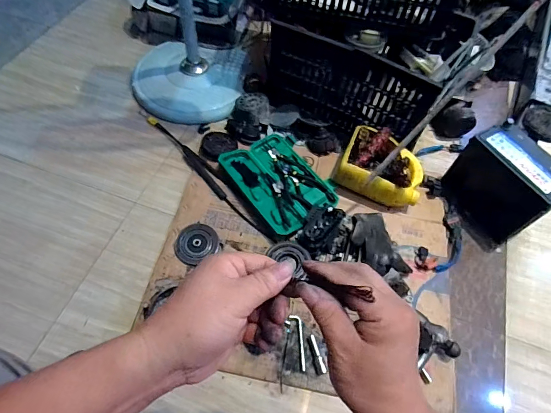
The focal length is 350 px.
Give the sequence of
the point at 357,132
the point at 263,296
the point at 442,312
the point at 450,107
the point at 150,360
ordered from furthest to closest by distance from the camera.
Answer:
1. the point at 450,107
2. the point at 357,132
3. the point at 442,312
4. the point at 263,296
5. the point at 150,360

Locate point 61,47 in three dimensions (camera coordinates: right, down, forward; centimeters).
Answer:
(-77.2, -57.4, 129.2)

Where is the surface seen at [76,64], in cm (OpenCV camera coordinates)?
(-68.5, -49.0, 123.3)

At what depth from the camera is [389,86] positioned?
0.908 m

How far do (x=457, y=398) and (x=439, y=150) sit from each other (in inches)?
27.17

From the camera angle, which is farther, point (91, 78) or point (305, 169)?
point (91, 78)

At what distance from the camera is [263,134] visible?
108.0 centimetres

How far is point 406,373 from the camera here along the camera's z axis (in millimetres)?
242

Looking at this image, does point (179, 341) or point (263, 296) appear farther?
point (263, 296)

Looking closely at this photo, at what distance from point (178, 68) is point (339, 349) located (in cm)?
112.9

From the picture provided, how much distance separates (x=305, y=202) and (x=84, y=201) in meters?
0.571

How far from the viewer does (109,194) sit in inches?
37.28

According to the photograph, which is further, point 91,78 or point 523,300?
point 91,78

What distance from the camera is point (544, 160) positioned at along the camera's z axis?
81.6 cm

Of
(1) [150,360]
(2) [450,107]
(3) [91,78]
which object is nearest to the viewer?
(1) [150,360]

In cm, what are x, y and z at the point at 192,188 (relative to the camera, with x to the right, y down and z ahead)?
(-22.3, -4.9, 95.6)

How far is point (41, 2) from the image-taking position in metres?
1.464

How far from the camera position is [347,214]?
3.038 ft

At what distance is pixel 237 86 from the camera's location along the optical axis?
115.2 centimetres

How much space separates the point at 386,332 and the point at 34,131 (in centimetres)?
118.3

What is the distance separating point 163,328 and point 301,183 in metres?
0.754

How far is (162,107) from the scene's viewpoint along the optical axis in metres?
1.116

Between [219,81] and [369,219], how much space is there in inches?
26.36
